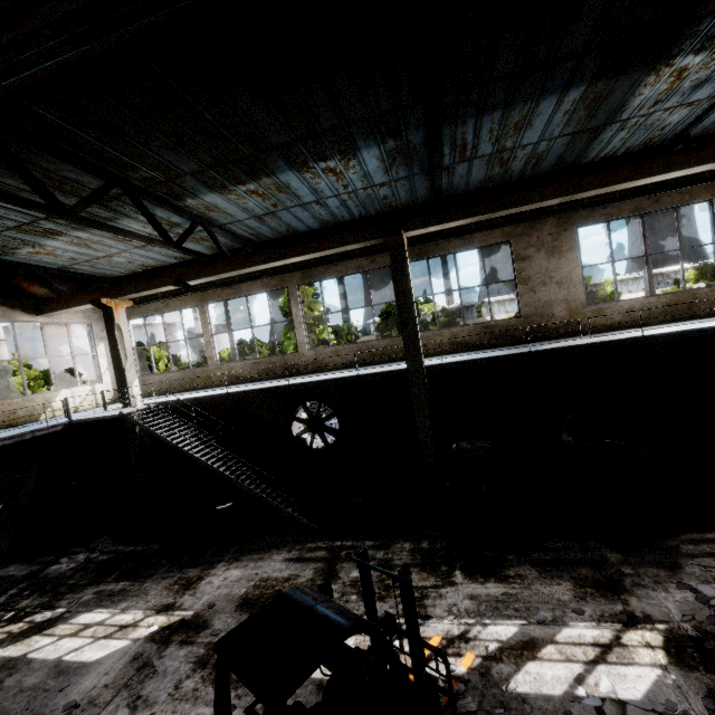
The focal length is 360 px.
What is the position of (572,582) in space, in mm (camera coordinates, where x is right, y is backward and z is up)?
(4023, -6688, -4211)

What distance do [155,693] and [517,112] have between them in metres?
13.1

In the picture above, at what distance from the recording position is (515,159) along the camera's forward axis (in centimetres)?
1034

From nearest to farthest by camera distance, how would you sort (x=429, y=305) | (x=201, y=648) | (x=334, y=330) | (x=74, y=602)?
(x=201, y=648)
(x=74, y=602)
(x=429, y=305)
(x=334, y=330)

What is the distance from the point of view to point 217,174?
8.72 metres

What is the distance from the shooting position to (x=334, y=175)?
31.7 ft

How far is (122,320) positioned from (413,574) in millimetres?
12117

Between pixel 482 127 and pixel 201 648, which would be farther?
pixel 482 127

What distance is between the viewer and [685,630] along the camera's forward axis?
540 centimetres

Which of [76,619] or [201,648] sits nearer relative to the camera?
[201,648]

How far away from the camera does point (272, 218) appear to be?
11891 millimetres

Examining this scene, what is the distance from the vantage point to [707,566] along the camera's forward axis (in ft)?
21.5

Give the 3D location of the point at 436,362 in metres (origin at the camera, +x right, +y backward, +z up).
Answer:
(2.39, -10.83, -0.15)

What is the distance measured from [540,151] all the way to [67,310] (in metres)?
16.3

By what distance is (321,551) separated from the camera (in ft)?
29.6

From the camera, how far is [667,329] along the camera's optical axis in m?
9.82

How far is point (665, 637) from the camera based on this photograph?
534cm

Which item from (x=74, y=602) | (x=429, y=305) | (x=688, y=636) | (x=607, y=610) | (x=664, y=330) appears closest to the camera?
(x=688, y=636)

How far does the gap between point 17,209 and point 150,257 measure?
4.98 metres

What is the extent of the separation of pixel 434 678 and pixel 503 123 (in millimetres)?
10693

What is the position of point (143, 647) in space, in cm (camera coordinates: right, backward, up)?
(-406, -679, -550)

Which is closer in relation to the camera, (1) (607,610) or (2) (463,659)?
(2) (463,659)

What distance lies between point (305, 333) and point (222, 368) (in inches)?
154
